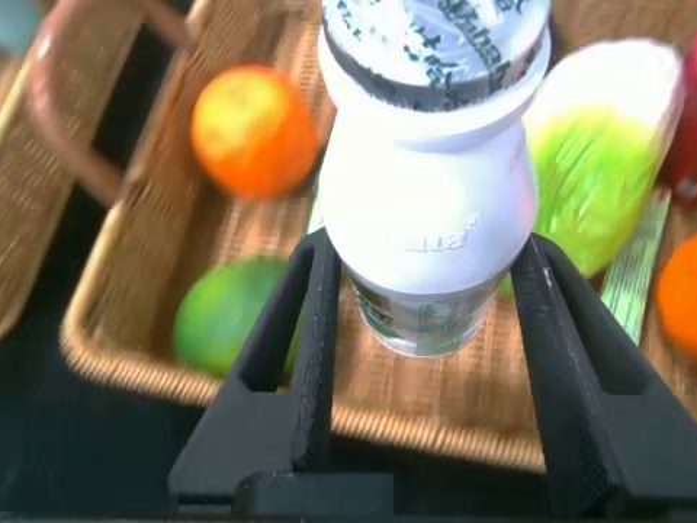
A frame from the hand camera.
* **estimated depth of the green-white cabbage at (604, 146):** 9 in
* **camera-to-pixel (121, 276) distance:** 10 in
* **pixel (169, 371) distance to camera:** 9 in
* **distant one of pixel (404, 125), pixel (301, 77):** Pixel (301, 77)
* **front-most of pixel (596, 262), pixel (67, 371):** Pixel (596, 262)
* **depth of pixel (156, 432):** 11 in
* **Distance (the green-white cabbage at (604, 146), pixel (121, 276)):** 10 in
